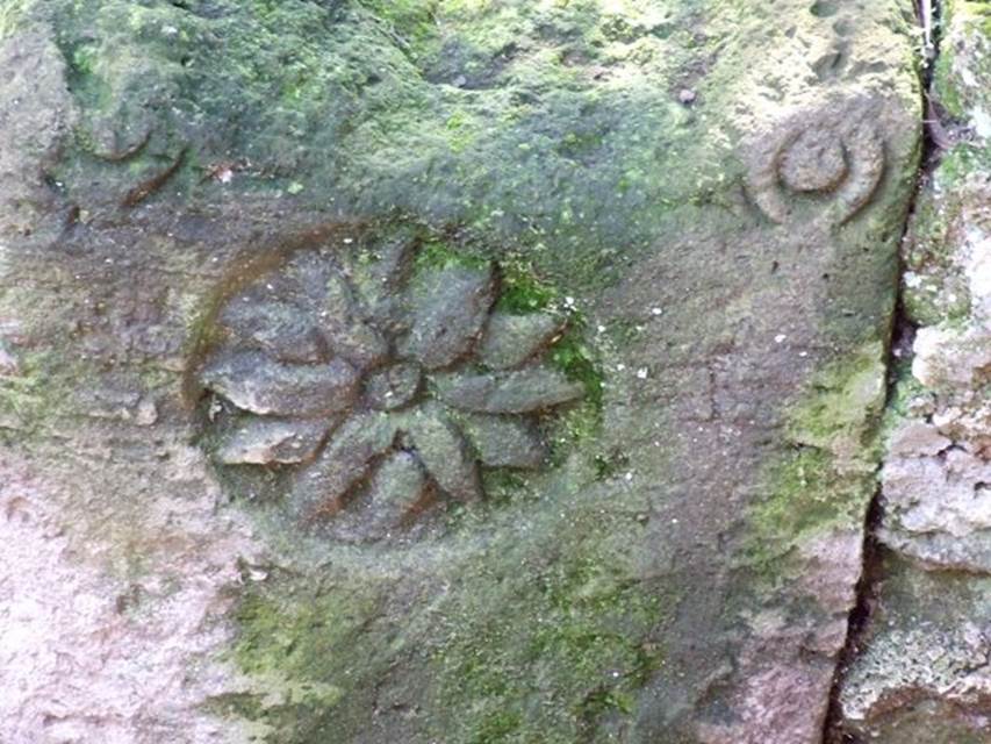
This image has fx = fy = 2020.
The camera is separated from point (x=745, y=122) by one hundred twenty-eight centimetres.
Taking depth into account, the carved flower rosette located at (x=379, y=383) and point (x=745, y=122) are twenty-nine centimetres apart.
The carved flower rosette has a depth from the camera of one hundred thirty-three centimetres.
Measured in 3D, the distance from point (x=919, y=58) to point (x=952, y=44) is two centimetres.
